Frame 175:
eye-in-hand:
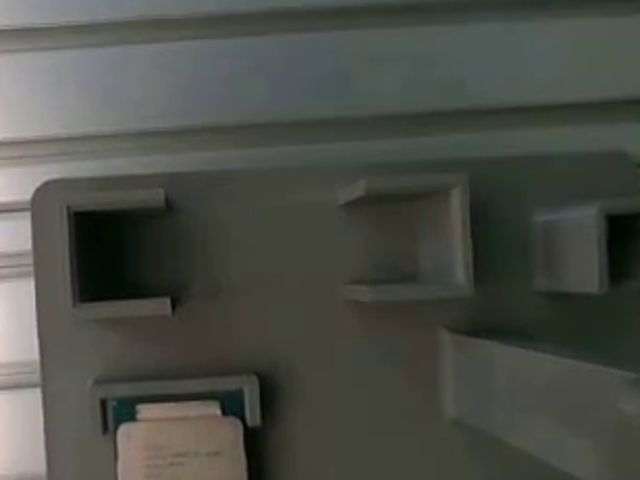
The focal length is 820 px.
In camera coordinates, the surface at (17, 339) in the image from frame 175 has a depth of 27.9 centimeters.
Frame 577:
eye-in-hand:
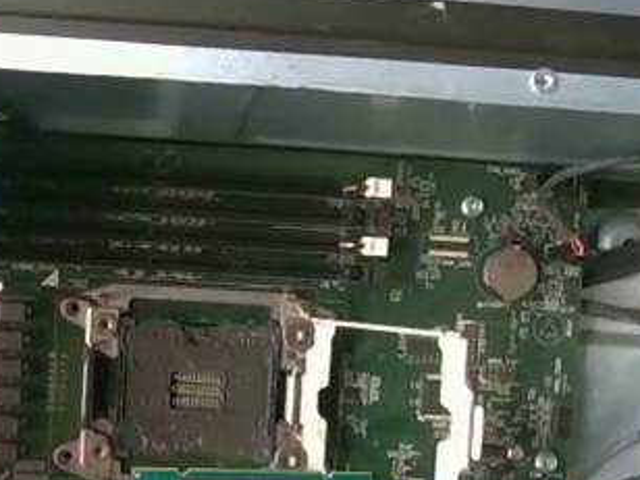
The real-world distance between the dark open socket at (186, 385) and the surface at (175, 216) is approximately 6.2 centimeters.
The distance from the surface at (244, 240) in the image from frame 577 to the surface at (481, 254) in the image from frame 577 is 9.0 centimeters.
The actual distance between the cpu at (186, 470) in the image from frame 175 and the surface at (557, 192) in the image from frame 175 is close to 16.4 centimeters.
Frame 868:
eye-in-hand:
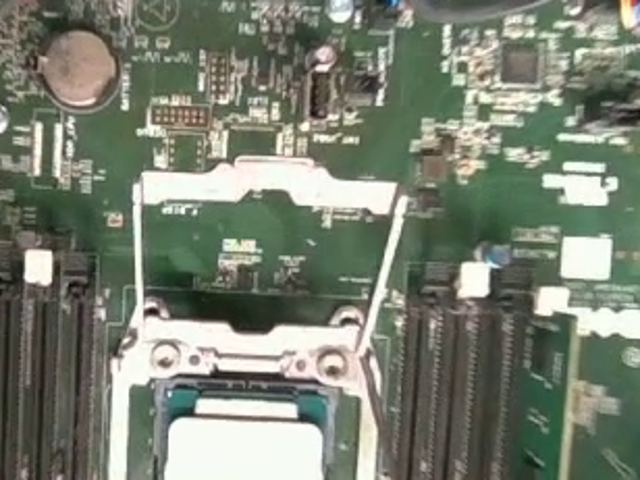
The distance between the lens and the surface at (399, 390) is 24.0 centimeters.
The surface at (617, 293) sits 25.0 centimeters from the camera.
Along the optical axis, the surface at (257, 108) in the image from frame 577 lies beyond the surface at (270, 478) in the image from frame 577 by 8.3 centimeters.
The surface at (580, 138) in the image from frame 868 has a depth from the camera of 24.8 centimeters.
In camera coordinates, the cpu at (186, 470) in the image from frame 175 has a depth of 26.8 centimeters.
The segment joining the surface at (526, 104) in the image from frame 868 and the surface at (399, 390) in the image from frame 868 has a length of 8.9 centimeters.
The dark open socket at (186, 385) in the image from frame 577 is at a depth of 29.9 centimeters.
